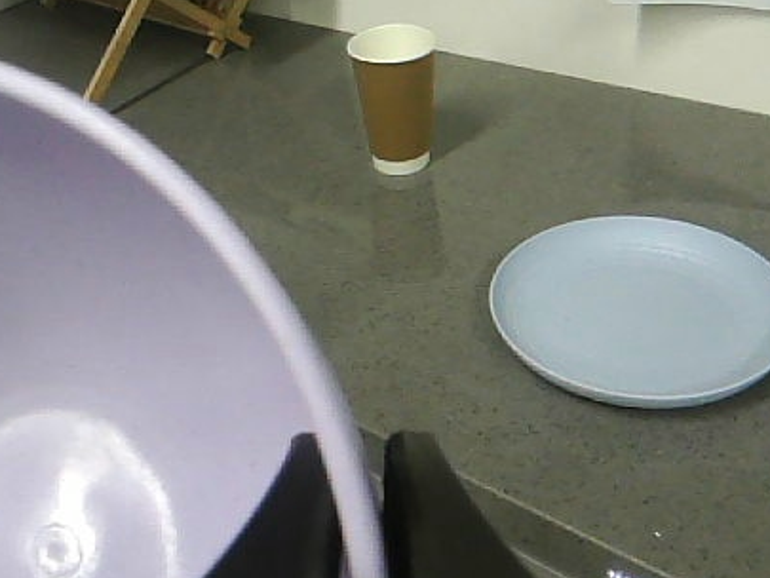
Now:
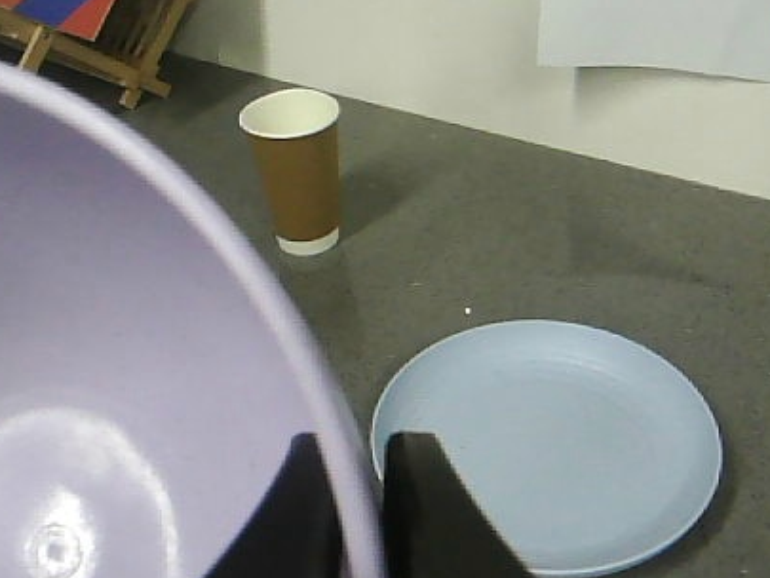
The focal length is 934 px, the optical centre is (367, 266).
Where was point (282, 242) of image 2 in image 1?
[378, 163]
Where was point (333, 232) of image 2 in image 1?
[425, 154]
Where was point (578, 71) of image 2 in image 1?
[643, 11]
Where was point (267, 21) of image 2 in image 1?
out of view
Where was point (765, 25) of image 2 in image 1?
out of view
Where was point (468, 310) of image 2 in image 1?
[555, 216]
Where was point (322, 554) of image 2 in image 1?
on the gripper
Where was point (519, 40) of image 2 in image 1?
out of view
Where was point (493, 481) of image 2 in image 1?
[596, 342]
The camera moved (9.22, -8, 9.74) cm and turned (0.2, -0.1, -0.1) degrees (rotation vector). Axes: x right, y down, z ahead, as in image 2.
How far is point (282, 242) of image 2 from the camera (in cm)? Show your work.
In image 1: (378, 163)
Lens distortion: small
Without the rotation = (378, 163) rotated by (-0.2, 0.1, 0.1) degrees = (380, 166)
Disparity in x = 380 − 282 = 98 px
Pixels from centre = 380 − 367 = 13 px
Depth = (focal length × move right − pixels from centre × move ahead) ÷ disparity = (934 × 9.22 − 13 × 9.74) ÷ 98 = (8611.48 − 126.62) ÷ 98 = 8484.86 ÷ 98 = 86.6 cm
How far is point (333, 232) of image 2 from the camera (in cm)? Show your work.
In image 1: (425, 154)
Lens distortion: small
Without the rotation = (425, 154) rotated by (-0.2, 0.1, 0.1) degrees = (427, 157)
Disparity in x = 427 − 333 = 94 px
Pixels from centre = 427 − 367 = 60 px
Depth = (focal length × move right − pixels from centre × move ahead) ÷ disparity = (934 × 9.22 − 60 × 9.74) ÷ 94 = (8611.48 − 584.4) ÷ 94 = 8027.08 ÷ 94 = 85.4 cm
